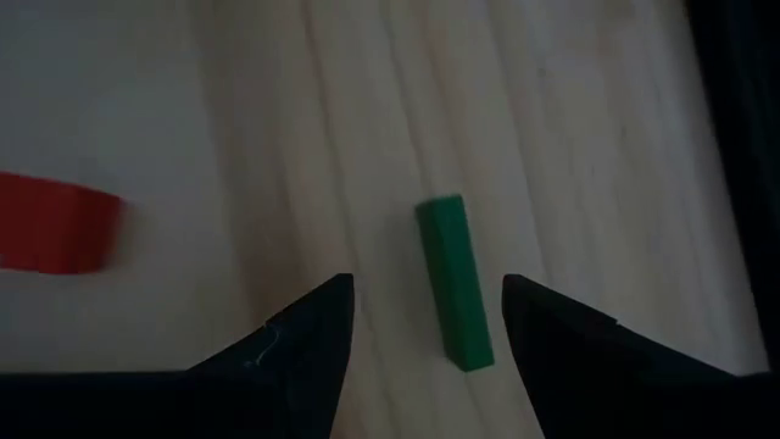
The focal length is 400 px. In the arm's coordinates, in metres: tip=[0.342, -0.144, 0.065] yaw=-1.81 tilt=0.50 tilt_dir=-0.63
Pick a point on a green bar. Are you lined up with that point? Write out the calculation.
Green bar: pixel (453, 283)
Spot straight below the gripper: (384, 277)
Error right in the image ~ 0.025 m
Error up in the image ~ -0.002 m
Image right, in the arm's axes = (cos(yaw), sin(yaw)) = (cos(-1.81), sin(-1.81)) = (-0.237, -0.972)
Image up, in the arm's axes = (-sin(yaw), cos(yaw)) = (0.972, -0.237)
Move = error right * image right + error up * image up = 0.025 * (-0.237, -0.972) + (-0.002) * (0.972, -0.237) = (-0.008, -0.024) m
Goal = tip + move = (0.342, -0.144) + (-0.008, -0.024) = (0.334, -0.168) m
Distance to move = sqrt((-0.008)**2 + (-0.024)**2) = 0.025 m
Lined up (within 0.02 m)? 0.025 >= 0.02, so no
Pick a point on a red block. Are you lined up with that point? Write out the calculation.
Red block: pixel (55, 238)
Spot straight below the gripper: (384, 277)
Error right in the image ~ -0.114 m
Error up in the image ~ 0.013 m
Image right, in the arm's axes = (cos(yaw), sin(yaw)) = (cos(-1.81), sin(-1.81)) = (-0.237, -0.972)
Image up, in the arm's axes = (-sin(yaw), cos(yaw)) = (0.972, -0.237)
Move = error right * image right + error up * image up = -0.114 * (-0.237, -0.972) + 0.013 * (0.972, -0.237) = (0.040, 0.108) m
Goal = tip + move = (0.342, -0.144) + (0.040, 0.108) = (0.382, -0.036) m
Distance to move = sqrt(0.040**2 + 0.108**2) = 0.115 m
Lined up (within 0.02 m)? 0.115 >= 0.02, so no
